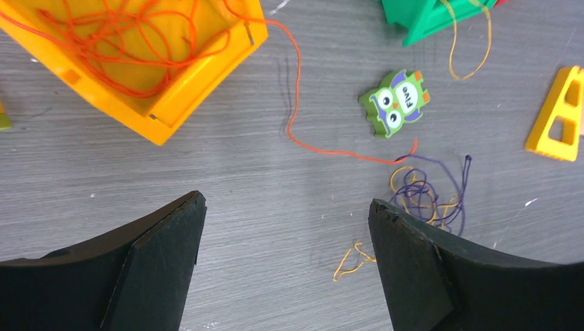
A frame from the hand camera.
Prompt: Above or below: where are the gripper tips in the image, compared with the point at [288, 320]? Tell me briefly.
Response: In the image, the gripper tips are above the point at [288, 320].

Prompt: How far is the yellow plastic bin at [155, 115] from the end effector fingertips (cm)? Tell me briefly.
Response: That's about 11.3cm.

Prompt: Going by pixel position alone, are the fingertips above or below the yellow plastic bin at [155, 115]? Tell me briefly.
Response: The fingertips appear below the yellow plastic bin at [155, 115] in the image.

